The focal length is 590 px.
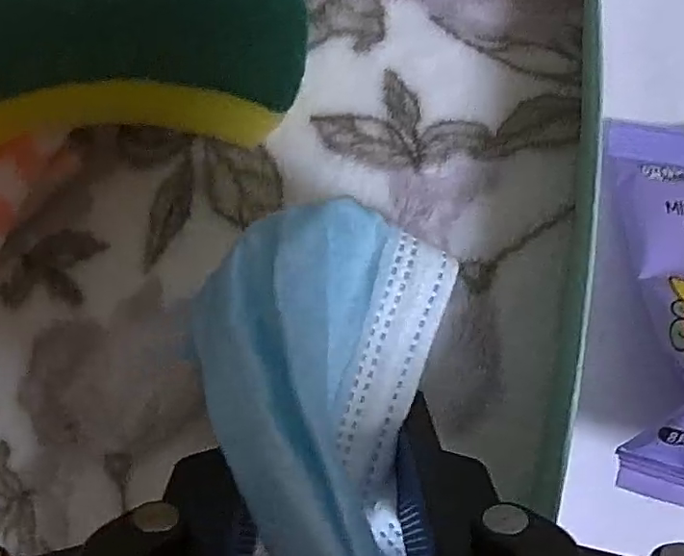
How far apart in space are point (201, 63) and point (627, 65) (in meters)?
0.115

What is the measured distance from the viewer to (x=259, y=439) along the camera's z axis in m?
0.093

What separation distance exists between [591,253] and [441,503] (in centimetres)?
5.6

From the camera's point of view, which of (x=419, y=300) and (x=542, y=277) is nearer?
(x=419, y=300)

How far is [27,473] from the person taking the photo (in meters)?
0.140

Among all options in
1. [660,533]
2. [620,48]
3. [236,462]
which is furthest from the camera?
[620,48]

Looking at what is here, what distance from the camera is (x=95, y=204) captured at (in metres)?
0.156

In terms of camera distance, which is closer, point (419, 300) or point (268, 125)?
point (419, 300)

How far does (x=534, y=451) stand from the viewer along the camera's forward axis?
0.425 feet

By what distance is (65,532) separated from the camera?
0.444 feet

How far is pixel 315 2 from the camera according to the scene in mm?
164

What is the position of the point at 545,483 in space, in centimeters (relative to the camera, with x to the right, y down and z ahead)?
(4.2, 4.2, 11.2)

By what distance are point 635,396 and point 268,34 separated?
12.2cm

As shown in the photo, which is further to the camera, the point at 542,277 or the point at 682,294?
the point at 542,277

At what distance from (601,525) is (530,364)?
0.144 ft

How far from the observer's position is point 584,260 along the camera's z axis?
0.376 feet

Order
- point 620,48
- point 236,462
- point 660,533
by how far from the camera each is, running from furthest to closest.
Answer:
1. point 620,48
2. point 660,533
3. point 236,462

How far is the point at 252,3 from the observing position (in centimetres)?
12.9

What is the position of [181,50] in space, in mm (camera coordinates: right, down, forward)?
(-35, -50, 119)

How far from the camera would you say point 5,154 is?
12.6cm

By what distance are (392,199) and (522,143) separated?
0.038 meters

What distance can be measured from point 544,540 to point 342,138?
0.111 m

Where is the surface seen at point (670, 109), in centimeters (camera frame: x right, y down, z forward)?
(9.2, -4.6, 14.2)
